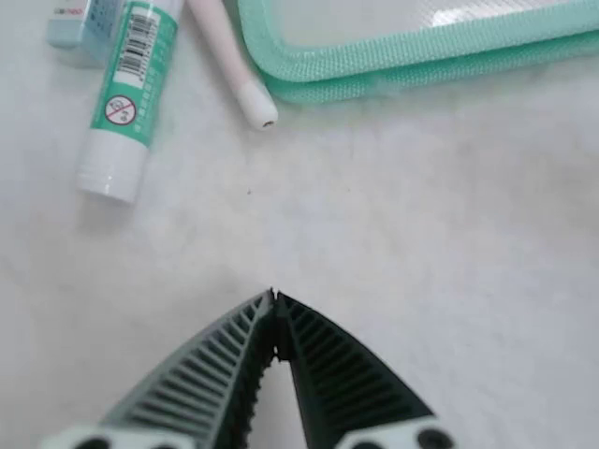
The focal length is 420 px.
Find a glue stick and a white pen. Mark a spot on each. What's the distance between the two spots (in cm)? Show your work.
Glue stick: at (125, 103), depth ≈ 15.0 cm
White pen: at (234, 66), depth ≈ 16.3 cm
Offset in the image plane ≈ 4.0 cm
Depth offset = 16.3 − 15.0 = 1.3 cm
Distance = √(offset in the image plane² + depth offset²) = √(4.0² + 1.3²) = 4.2 cm
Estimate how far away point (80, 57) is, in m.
0.17
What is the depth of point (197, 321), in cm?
14.8
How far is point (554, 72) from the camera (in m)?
0.15
